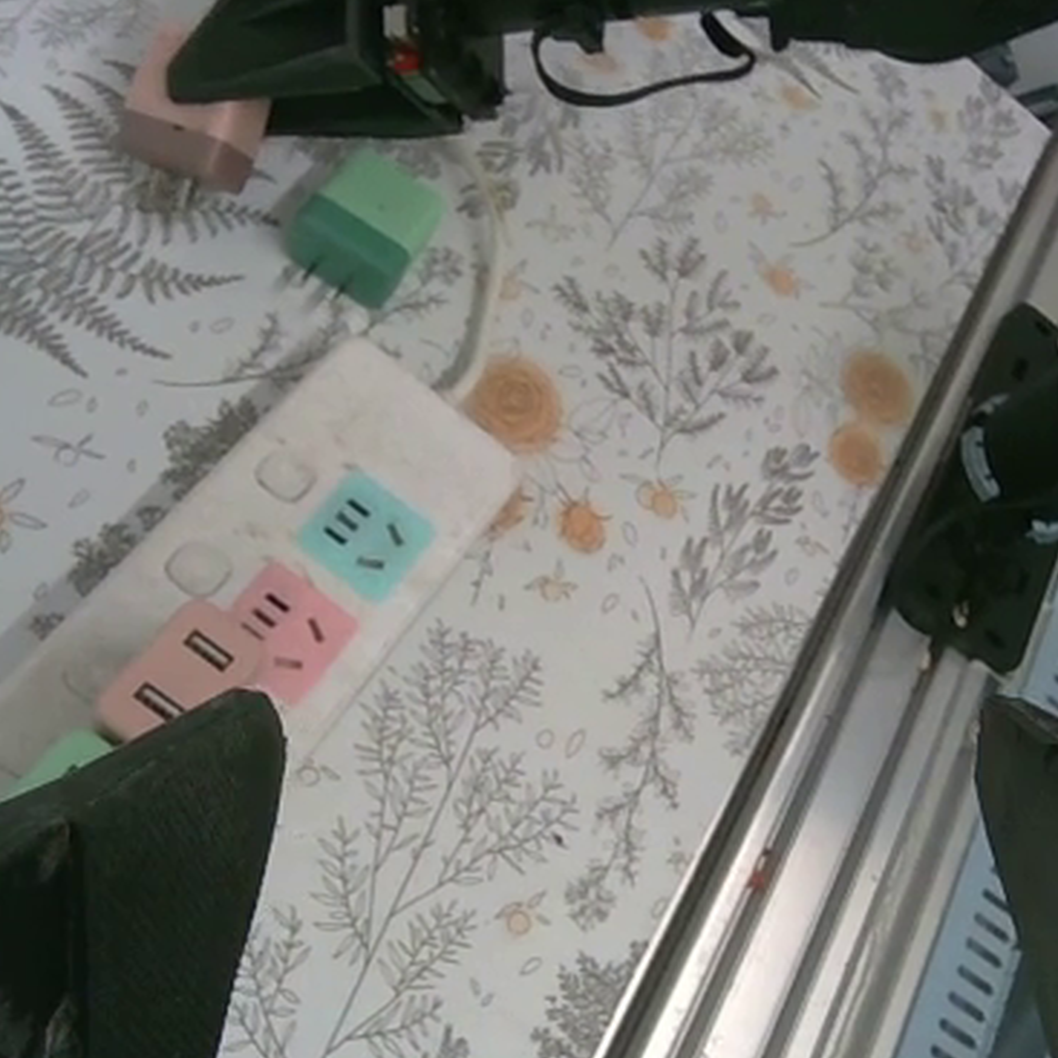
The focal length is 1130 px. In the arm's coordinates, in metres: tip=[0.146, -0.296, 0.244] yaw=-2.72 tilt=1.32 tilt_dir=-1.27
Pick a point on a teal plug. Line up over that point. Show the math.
Teal plug: pixel (367, 226)
Where the gripper would land: (329, 923)
Error right in the picture ≈ -0.018 m, ignoring height (the point only appears right of the landing spot because of the viewpoint)
Error up in the picture ≈ 0.237 m
Picture right, in the arm's axes = (cos(yaw), sin(yaw)) = (cos(-2.72), sin(-2.72)) = (-0.912, -0.409)
Picture up, in the arm's axes = (-sin(yaw), cos(yaw)) = (0.409, -0.912)
Move = error right × picture right + error up × picture up = -0.018 × (-0.912, -0.409) + 0.237 × (0.409, -0.912) = (0.113, -0.209) m
Target = tip + move = (0.146, -0.296) + (0.113, -0.209) = (0.259, -0.505) m
Length of the move = √(0.113² + (-0.209)²) = 0.238 m
Already lined up (within 0.02 m)? 0.238 ≥ 0.02, so no
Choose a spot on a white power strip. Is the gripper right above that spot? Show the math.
White power strip: pixel (347, 505)
Where the gripper would land: (329, 923)
Error right in the picture ≈ -0.013 m
Error up in the picture ≈ 0.124 m
Picture right, in the arm's axes = (cos(yaw), sin(yaw)) = (cos(-2.72), sin(-2.72)) = (-0.912, -0.409)
Picture up, in the arm's axes = (-sin(yaw), cos(yaw)) = (0.409, -0.912)
Move = error right × picture right + error up × picture up = -0.013 × (-0.912, -0.409) + 0.124 × (0.409, -0.912) = (0.063, -0.108) m
Target = tip + move = (0.146, -0.296) + (0.063, -0.108) = (0.209, -0.404) m
Length of the move = √(0.063² + (-0.108)²) = 0.125 m
Lined up (within 0.02 m)? 0.125 ≥ 0.02, so no
